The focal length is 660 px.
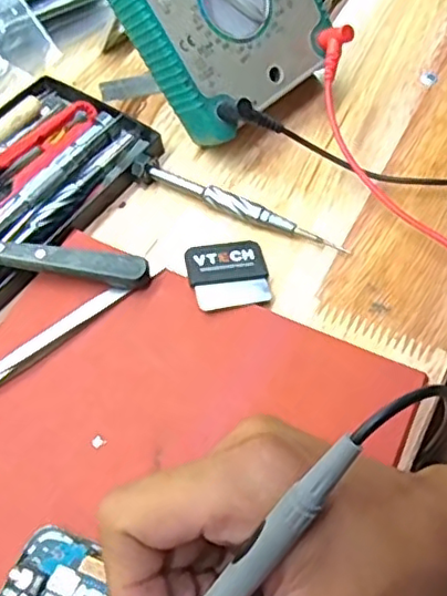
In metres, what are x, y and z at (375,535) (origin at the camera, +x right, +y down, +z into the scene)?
(0.045, 0.069, 0.192)

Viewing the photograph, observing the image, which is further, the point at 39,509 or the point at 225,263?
the point at 225,263

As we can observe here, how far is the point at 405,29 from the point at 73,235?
0.261m

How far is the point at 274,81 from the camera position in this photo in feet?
1.199

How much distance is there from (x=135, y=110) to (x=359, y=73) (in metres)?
0.143

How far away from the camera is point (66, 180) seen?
36.5cm

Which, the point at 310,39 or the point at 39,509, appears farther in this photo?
the point at 310,39

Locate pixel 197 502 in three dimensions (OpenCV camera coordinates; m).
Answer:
(-0.007, 0.057, 0.188)

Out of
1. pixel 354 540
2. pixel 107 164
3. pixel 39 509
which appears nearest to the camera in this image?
pixel 354 540

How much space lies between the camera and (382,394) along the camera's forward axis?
0.935 feet

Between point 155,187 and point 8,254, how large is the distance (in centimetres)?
9.1

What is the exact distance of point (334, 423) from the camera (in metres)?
0.282

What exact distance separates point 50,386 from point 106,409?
30 millimetres

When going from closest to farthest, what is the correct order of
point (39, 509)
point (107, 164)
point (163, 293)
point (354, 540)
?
point (354, 540) → point (39, 509) → point (163, 293) → point (107, 164)

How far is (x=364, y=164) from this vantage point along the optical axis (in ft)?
1.204

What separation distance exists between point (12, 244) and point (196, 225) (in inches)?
3.65

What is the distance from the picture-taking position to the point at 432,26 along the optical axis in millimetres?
428

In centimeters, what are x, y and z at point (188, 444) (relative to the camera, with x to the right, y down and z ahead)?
(-1.5, 6.2, 28.3)

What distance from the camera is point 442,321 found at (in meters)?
0.310

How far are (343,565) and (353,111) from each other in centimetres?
27.9

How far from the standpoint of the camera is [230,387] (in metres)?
0.296

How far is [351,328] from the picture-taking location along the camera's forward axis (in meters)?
0.314

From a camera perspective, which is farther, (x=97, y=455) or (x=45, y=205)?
(x=45, y=205)
